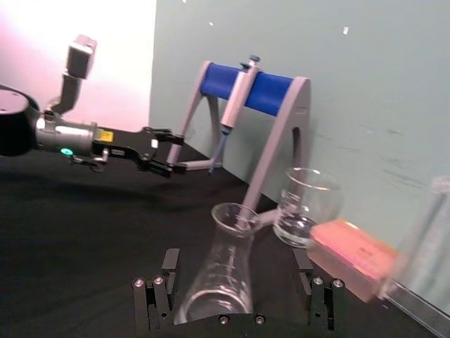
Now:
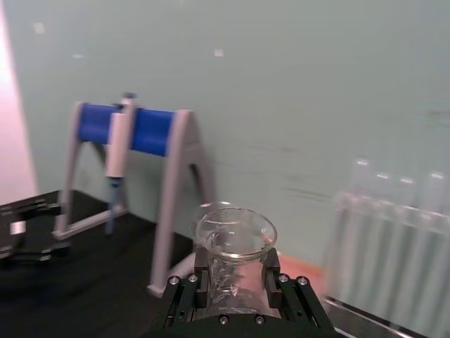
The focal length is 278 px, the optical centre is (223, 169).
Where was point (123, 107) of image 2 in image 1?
[248, 68]
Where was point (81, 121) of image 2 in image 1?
[206, 77]
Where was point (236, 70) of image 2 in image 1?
[359, 48]
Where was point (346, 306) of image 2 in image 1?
[416, 295]
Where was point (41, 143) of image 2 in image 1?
[161, 96]
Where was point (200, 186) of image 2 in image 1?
[297, 151]
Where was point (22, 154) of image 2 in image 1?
[145, 103]
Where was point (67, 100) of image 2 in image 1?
[192, 61]
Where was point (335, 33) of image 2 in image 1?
out of view
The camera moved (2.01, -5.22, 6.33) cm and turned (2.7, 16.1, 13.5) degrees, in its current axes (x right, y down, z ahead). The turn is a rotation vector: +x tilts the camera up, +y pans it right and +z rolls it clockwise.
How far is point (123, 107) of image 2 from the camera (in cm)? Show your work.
Match in image 1: (248, 68)
Lens distortion: small
Without the rotation = (248, 68) rotated by (-2.7, -16.1, -13.5) degrees = (147, 86)
Shift in x = 147 - 123 = 24 px
Pixels from centre = 147 - 223 = -76 px
Depth = (focal length * move right - pixels from centre * move ahead) / shift = (278 * 2.01 - (-76) * 6.33) / 24 = (558.78 - (-481.08)) / 24 = 1039.86 / 24 = 43.3 cm
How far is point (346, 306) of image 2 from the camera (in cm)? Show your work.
Match in image 1: (416, 295)
Lens distortion: small
Without the rotation = (416, 295) rotated by (-2.7, -16.1, -13.5) degrees = (341, 257)
Shift in y = 257 - 306 = -49 px
Pixels from centre = 257 - 169 = 88 px
Depth = (focal length * move down - pixels from centre * move ahead) / shift = (278 * (-5.22) - 88 * 6.33) / (-49) = (-1451.16 - 557.04) / (-49) = -2008.2 / (-49) = 41.0 cm
